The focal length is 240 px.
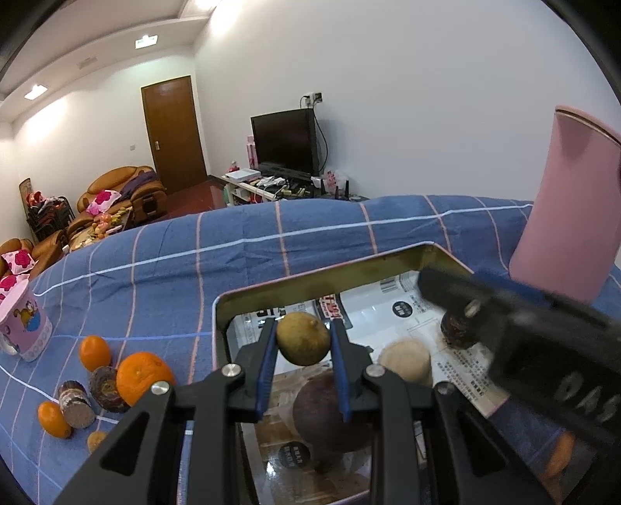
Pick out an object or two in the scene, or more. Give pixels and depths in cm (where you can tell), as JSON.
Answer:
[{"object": "small dark fruit", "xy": [455, 331], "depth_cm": 14.5}, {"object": "metal tray", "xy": [310, 277], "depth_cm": 18.7}, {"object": "yellow-green round fruit", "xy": [302, 337], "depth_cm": 10.0}, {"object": "tan cut fruit", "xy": [405, 360]}, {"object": "large dark purple fruit", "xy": [329, 416], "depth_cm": 8.8}, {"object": "tall pink jug", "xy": [563, 237]}]

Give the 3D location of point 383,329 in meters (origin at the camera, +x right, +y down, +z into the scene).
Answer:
(0.061, 0.063, 0.183)

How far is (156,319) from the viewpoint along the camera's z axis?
0.653ft

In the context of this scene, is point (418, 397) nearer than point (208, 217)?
Yes

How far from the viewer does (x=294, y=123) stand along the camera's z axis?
139.2 centimetres

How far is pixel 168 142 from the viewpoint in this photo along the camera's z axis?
3.211 metres

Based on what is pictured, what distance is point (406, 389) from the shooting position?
2.54 inches

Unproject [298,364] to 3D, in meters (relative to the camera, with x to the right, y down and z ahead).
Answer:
(-0.006, 0.052, 0.103)

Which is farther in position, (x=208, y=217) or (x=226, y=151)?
(x=226, y=151)

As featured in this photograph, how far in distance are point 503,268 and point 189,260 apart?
1.224 feet

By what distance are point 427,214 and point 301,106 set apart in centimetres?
154.3

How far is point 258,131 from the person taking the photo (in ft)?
5.790

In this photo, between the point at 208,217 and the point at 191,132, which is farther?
the point at 191,132

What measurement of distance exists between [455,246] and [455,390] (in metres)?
0.217

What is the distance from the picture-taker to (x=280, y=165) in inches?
67.83

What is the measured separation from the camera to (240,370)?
0.074 m

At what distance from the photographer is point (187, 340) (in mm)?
183

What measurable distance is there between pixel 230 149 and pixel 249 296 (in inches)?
124.16
